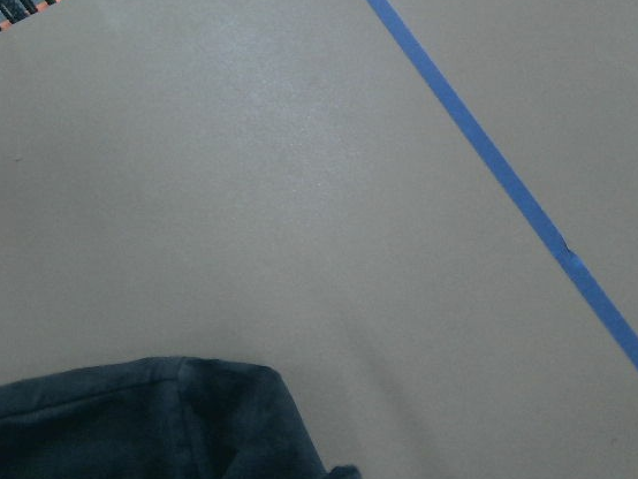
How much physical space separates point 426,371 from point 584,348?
0.247 feet

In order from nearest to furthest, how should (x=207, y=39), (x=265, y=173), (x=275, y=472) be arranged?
(x=275, y=472) < (x=265, y=173) < (x=207, y=39)

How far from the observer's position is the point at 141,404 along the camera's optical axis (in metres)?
0.243

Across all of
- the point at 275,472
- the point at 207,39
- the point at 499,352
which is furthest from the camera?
the point at 207,39

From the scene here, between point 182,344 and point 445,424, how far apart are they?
0.420ft

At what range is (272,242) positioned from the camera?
0.268 meters

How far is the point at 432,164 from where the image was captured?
0.915 feet

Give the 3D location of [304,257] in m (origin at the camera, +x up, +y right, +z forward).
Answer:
(-0.009, -0.007, 0.266)

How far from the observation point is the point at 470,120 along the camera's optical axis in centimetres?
28.5

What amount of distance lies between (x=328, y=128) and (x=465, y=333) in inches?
4.98

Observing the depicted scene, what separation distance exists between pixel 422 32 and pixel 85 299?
22.9cm

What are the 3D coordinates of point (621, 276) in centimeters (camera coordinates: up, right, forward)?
(-1.8, 14.7, 26.1)

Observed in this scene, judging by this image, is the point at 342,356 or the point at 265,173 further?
the point at 265,173

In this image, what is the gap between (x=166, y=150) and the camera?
283mm

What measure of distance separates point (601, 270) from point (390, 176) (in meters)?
0.113

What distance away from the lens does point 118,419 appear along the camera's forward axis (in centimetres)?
24.3

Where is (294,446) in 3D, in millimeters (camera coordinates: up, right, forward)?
(-91, -11, 234)

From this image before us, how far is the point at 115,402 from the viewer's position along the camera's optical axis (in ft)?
0.803

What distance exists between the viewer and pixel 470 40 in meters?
0.297

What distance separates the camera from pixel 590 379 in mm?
249

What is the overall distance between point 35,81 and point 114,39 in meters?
0.050

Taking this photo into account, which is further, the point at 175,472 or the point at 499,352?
the point at 499,352

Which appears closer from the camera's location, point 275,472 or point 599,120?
point 275,472
